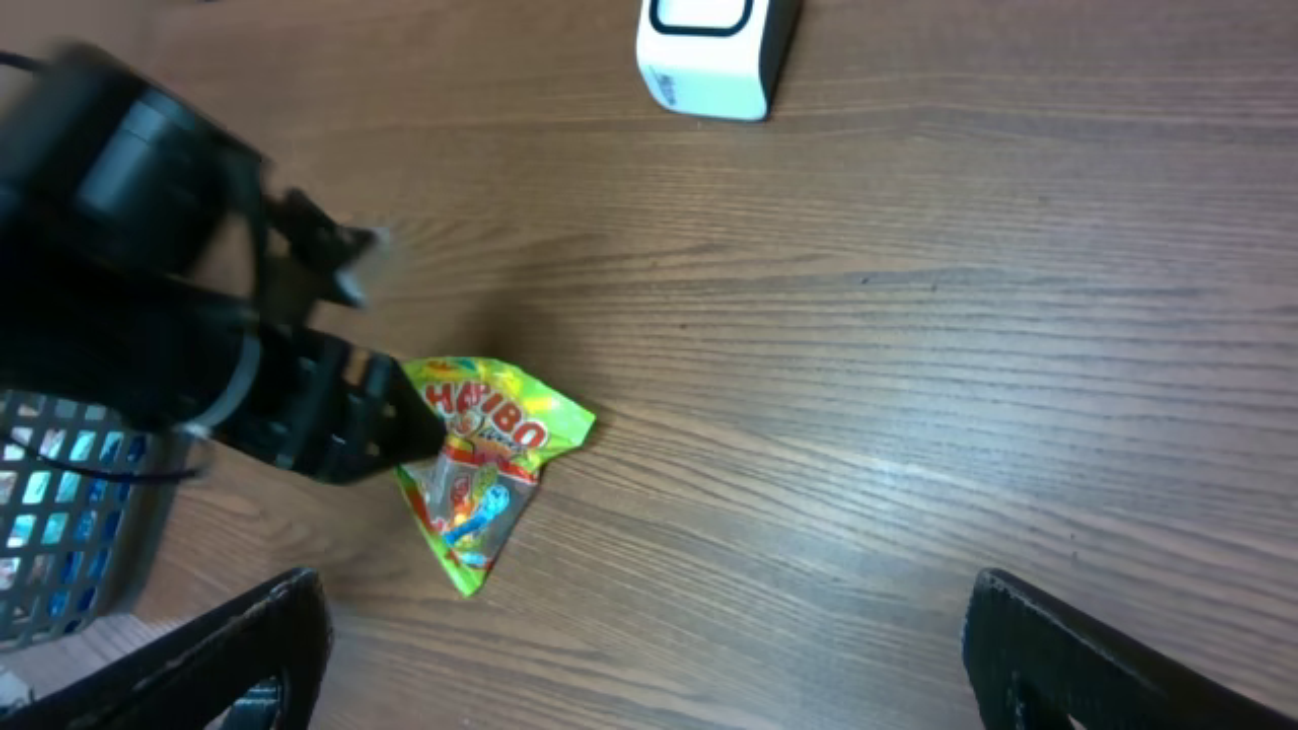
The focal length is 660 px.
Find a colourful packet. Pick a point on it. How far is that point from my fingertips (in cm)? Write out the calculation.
Where the fingertips would meet: pixel (641, 602), depth ≈ 9.5 cm
Colourful packet: pixel (516, 424), depth ≈ 45.5 cm
Forward = object depth − fingertip depth = 45.5 − 9.5 = 36.0 cm
Right of the fingertips ≈ -8.7 cm
Down from the fingertips ≈ 0.9 cm
Straight-line distance = √(forward² + right² + down²) = √(36.0² + (-8.7)² + 0.9²) = 37.0 cm
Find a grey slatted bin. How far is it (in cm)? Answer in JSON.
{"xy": [78, 520], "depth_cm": 57.9}
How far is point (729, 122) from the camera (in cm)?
47.2
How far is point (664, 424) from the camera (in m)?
0.446
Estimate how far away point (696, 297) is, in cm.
45.5
